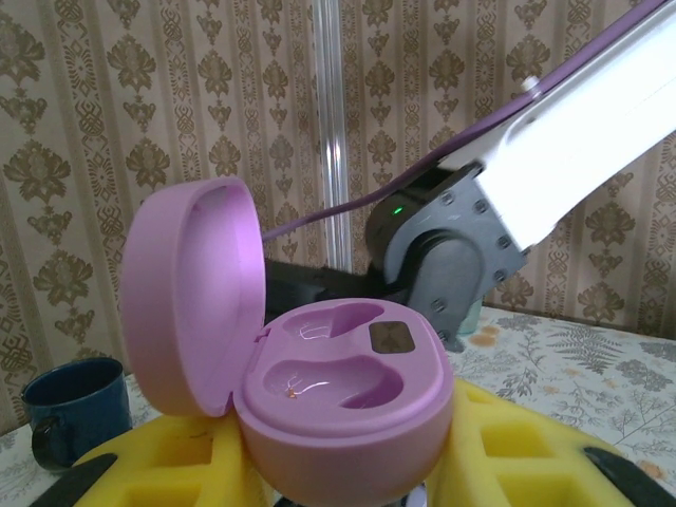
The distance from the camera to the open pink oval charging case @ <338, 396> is 7.5cm.
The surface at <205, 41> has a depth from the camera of 65.5cm.
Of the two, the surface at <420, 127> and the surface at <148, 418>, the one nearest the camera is the surface at <148, 418>.
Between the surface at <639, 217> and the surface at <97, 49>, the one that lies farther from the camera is the surface at <639, 217>.
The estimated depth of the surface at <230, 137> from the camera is 71.6cm.
